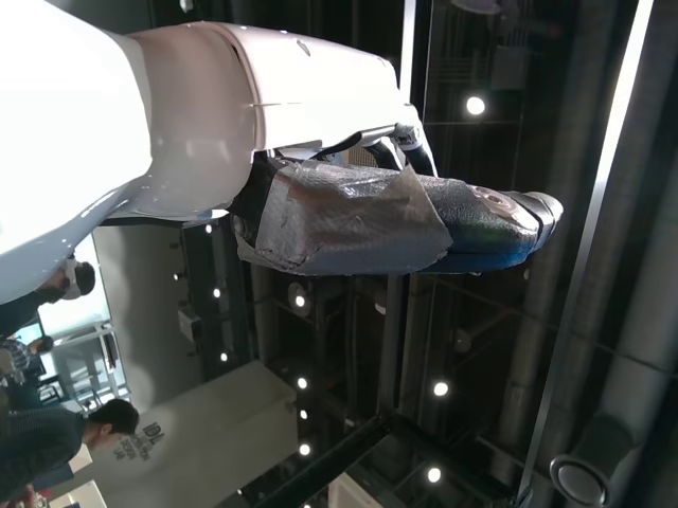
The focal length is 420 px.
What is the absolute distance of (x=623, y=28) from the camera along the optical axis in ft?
6.43

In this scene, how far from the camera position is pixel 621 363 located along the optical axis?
7.816 feet

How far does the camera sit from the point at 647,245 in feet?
6.95

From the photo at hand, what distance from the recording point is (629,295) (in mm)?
2252

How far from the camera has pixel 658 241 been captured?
81.79 inches

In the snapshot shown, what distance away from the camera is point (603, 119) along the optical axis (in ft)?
6.96

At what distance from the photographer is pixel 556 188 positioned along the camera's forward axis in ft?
7.78

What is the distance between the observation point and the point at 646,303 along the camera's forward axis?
2.19m
